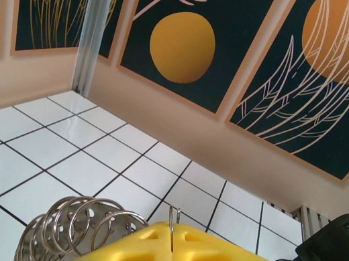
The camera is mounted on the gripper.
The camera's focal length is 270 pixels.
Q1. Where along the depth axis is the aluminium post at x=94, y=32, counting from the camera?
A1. Approx. 74.4cm

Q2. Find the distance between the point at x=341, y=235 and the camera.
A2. Approx. 19.4cm

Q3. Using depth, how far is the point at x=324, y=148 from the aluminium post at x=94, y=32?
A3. Approx. 67.3cm

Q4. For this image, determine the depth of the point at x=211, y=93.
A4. Approx. 70.5cm

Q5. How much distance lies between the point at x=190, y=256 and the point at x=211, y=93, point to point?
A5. Approx. 65.6cm

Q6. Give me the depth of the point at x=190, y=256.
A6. Approx. 6.9cm

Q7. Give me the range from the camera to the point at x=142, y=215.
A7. Approx. 46.3cm

